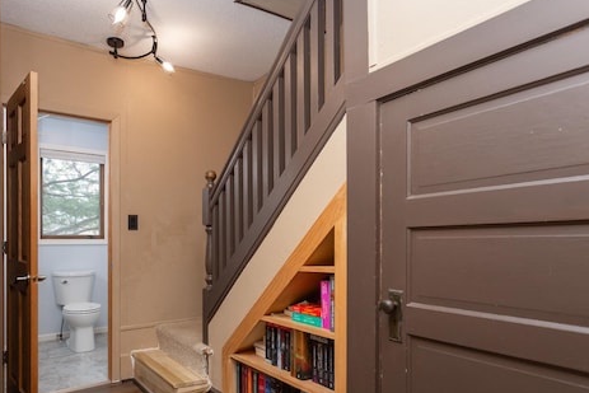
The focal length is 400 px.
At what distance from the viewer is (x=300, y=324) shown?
2004mm

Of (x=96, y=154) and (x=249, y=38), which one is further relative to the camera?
(x=96, y=154)

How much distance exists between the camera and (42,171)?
167 inches

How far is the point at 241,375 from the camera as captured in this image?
8.03ft

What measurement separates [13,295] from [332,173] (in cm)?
220

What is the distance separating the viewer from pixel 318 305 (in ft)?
7.21

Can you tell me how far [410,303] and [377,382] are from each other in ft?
1.16

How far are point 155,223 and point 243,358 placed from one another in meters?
1.48

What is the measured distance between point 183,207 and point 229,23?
1537 millimetres

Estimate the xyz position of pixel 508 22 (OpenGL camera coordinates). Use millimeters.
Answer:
(580, 475, -1215)

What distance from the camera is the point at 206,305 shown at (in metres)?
2.66

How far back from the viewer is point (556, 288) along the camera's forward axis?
3.64 ft

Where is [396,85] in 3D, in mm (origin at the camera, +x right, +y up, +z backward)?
(353, 389, -1511)

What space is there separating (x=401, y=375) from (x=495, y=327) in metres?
0.41

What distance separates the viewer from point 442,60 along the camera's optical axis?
138cm

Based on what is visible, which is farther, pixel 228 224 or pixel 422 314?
pixel 228 224

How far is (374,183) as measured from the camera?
1.57m

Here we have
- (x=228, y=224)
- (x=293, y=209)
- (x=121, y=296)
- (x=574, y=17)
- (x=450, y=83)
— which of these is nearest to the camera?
(x=574, y=17)

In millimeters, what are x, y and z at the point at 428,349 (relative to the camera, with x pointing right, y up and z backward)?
(446, -519, -1392)

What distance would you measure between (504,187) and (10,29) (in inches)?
126

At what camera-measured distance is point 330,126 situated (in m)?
1.82

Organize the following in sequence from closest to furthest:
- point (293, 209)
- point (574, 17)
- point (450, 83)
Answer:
point (574, 17), point (450, 83), point (293, 209)

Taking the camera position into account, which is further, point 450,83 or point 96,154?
point 96,154
